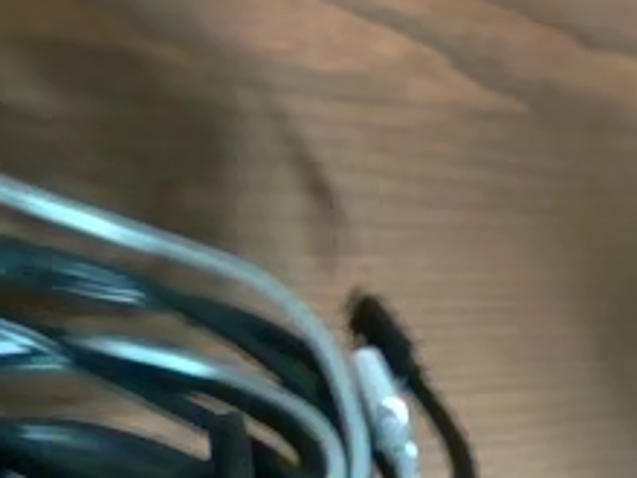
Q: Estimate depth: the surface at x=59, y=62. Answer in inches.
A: Close to 7.3 in.
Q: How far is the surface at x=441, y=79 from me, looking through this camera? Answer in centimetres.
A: About 24.1 cm from the camera.
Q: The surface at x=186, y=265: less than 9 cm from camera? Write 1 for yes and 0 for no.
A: 0
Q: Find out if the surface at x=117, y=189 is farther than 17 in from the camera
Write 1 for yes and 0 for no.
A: 0
